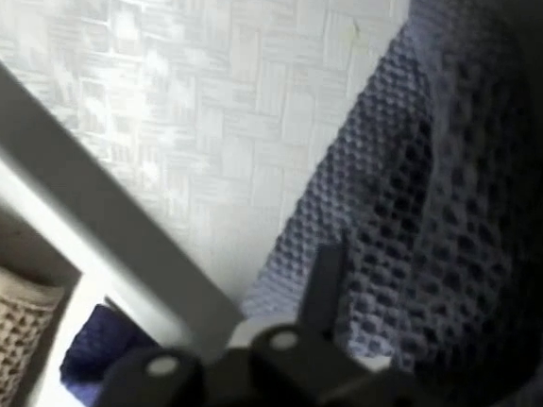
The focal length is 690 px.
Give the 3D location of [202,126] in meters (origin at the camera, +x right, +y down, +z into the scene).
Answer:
(-0.019, -0.023, 0.209)

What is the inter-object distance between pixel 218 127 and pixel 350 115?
45mm

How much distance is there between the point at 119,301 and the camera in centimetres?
22.6

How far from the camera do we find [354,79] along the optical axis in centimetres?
19.3

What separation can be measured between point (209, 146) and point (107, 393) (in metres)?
0.115

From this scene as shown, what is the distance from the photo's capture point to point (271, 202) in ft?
0.710

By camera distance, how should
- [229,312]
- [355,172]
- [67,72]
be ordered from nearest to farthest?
[355,172], [67,72], [229,312]

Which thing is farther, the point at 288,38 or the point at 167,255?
the point at 167,255

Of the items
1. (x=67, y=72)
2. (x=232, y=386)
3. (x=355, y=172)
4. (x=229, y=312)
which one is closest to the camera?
(x=232, y=386)

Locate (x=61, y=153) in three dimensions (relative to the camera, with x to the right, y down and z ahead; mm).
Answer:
(-59, -15, 216)

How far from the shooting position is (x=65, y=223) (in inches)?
8.45

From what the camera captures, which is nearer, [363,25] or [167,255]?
[363,25]

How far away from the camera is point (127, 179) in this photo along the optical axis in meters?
0.222

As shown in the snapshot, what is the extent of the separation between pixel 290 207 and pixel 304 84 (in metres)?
0.040

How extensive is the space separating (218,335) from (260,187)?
53 millimetres

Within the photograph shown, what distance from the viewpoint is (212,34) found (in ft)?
0.640

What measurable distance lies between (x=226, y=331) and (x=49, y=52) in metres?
0.100

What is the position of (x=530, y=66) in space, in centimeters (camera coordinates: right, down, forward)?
(7.1, -3.8, 18.1)

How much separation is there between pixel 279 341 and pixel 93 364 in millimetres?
137

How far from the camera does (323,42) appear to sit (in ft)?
0.622

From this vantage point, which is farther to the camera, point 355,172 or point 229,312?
point 229,312

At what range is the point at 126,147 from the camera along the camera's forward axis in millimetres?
217

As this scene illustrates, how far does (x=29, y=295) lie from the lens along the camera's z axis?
22.8cm
